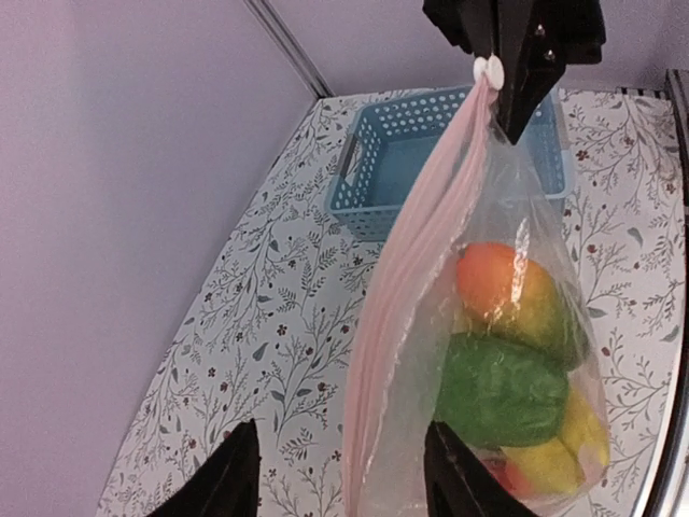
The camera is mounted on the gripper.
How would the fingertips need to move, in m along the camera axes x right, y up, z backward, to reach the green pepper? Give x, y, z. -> (0.089, -0.025, -0.086)
